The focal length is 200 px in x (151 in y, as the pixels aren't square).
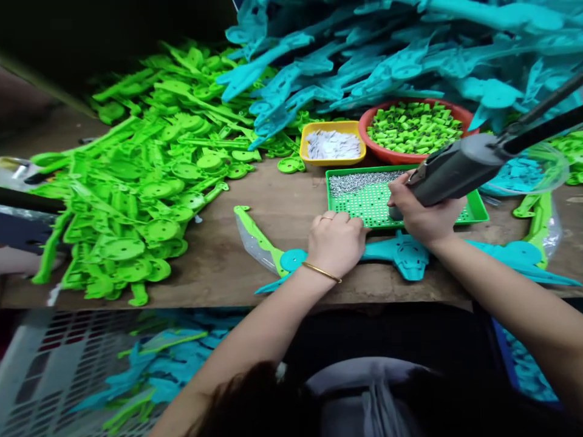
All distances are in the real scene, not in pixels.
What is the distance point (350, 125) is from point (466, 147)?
1.078 ft

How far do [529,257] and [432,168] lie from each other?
0.261 metres

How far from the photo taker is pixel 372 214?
1.030ft

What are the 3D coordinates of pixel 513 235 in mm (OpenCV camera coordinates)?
(359, 38, 243)

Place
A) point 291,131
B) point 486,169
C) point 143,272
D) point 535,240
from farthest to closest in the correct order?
1. point 291,131
2. point 143,272
3. point 535,240
4. point 486,169

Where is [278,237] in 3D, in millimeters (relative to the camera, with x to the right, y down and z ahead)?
(-20, 45, 370)

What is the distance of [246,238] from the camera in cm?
35.5

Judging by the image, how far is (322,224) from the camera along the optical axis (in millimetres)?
257

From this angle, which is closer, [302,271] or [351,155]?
[302,271]

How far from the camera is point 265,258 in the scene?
1.077 ft

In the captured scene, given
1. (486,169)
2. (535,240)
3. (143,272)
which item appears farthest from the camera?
(143,272)

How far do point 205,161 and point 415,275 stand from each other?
17.73 inches

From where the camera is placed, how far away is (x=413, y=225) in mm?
184

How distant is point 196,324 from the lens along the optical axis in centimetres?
80.9

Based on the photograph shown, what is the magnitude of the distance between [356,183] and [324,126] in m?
0.168

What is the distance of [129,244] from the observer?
37.3 cm

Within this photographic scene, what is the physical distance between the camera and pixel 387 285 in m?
0.274

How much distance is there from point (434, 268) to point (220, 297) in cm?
35.0

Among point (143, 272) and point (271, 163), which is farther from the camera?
point (271, 163)

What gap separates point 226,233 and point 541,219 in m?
0.529

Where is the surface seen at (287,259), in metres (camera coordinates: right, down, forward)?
(-0.003, 0.082, 0.309)

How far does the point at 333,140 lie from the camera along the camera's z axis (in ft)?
1.233

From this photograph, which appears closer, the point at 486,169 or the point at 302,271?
the point at 486,169
